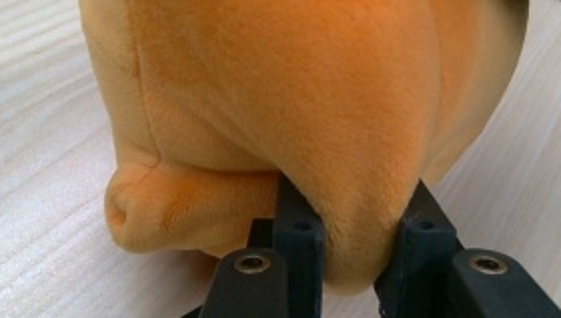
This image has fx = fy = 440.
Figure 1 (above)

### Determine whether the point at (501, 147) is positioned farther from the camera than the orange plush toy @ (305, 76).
Yes.

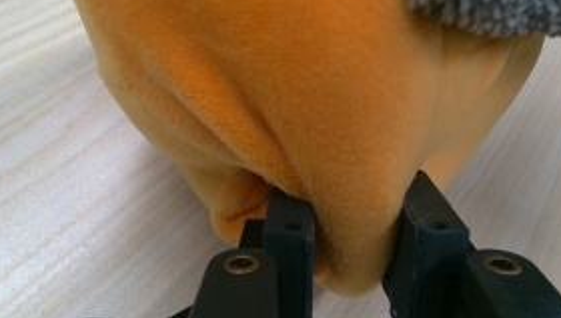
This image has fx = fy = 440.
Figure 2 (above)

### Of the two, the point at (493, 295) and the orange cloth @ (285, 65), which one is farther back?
The orange cloth @ (285, 65) is the more distant one.

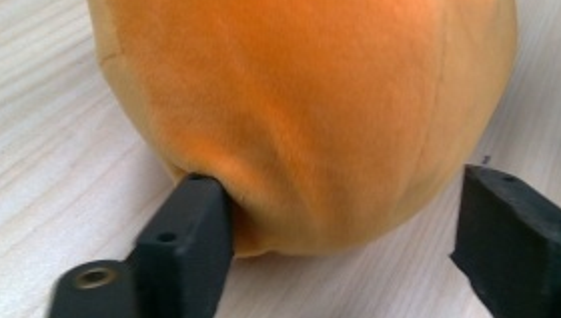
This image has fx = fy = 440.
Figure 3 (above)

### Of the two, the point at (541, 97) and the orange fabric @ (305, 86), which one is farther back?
The point at (541, 97).

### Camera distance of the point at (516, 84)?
Approximately 9.0 inches.

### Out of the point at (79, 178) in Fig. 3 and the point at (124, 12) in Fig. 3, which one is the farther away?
I'd go with the point at (79, 178) in Fig. 3.

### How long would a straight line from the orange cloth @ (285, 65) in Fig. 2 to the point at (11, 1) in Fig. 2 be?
The distance is about 6.1 inches.

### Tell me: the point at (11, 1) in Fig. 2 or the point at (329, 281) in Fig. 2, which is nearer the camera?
The point at (329, 281) in Fig. 2.

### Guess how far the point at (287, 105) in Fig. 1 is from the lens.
Its depth is about 3.0 inches.

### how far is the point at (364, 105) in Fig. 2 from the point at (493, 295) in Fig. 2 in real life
The distance is about 1.7 inches.

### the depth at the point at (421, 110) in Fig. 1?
It's about 3.0 inches away.

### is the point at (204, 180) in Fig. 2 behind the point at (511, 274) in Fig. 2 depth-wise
Yes.

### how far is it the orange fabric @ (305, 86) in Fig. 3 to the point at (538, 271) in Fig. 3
Somewhere around 2.0 inches.

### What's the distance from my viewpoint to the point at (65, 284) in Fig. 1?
It's about 5.2 inches away.

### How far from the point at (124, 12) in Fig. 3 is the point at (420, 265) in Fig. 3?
Around 4.8 inches.

